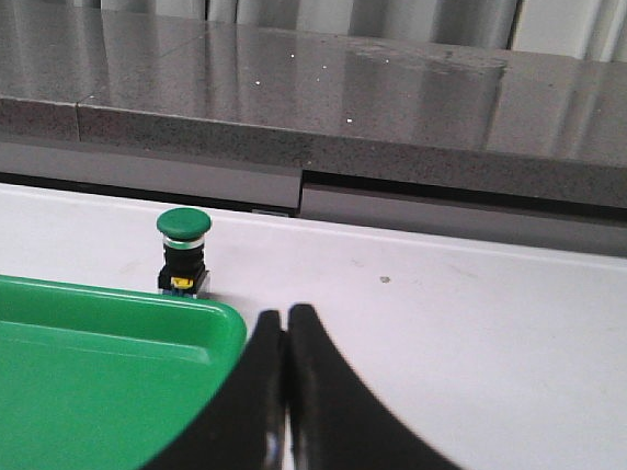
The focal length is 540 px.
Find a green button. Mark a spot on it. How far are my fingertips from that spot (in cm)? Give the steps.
Where the fingertips would meet: pixel (295, 348), depth: about 11.7 cm
Green button: pixel (179, 224), depth: about 37.8 cm
Ahead = object depth - fingertip depth = 37.8 - 11.7 = 26.1 cm
Right of the fingertips: about -7.5 cm
Down from the fingertips: about -1.6 cm
Straight-line distance = sqrt(ahead^2 + right^2 + down^2) = sqrt(26.1^2 + (-7.5)^2 + (-1.6)^2) = 27.2 cm
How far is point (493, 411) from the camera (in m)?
0.348
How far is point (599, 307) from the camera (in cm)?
45.8
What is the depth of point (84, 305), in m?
0.378
